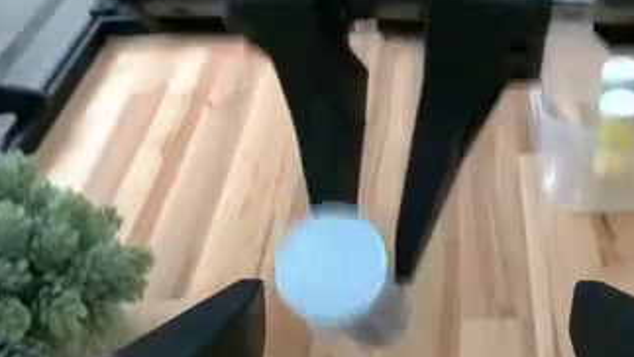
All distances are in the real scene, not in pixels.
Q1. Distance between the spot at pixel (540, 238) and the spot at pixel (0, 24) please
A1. The spot at pixel (0, 24) lies at a distance from the spot at pixel (540, 238) of about 275.4 centimetres.

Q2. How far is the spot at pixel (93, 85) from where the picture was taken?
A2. The distance between the lens and the spot at pixel (93, 85) is 63.9 centimetres.

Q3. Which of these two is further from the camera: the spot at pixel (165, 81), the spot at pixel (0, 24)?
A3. Of the pair the spot at pixel (165, 81) and the spot at pixel (0, 24), the one farther out is the spot at pixel (0, 24).

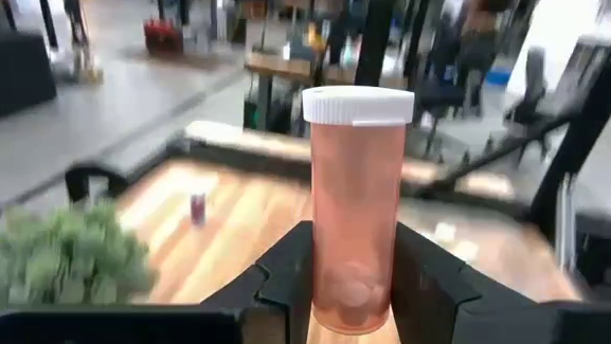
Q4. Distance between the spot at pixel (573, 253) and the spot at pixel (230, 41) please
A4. The spot at pixel (230, 41) lies at a distance from the spot at pixel (573, 253) of about 563.5 centimetres.

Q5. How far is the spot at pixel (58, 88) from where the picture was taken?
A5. The distance between the lens and the spot at pixel (58, 88) is 338.0 centimetres.

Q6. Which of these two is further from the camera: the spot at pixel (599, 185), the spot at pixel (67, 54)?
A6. Of the pair the spot at pixel (599, 185) and the spot at pixel (67, 54), the one farther out is the spot at pixel (67, 54).

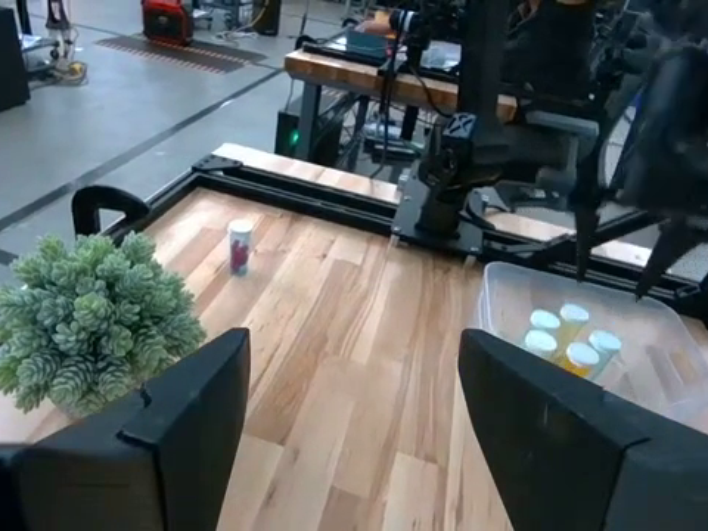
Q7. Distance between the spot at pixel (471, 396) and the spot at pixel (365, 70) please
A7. The spot at pixel (365, 70) lies at a distance from the spot at pixel (471, 396) of about 166.1 centimetres.

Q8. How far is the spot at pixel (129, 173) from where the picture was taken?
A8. The distance between the lens and the spot at pixel (129, 173) is 245.2 centimetres.

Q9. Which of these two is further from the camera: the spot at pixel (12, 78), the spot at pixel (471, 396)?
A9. Of the pair the spot at pixel (12, 78) and the spot at pixel (471, 396), the one farther out is the spot at pixel (12, 78).

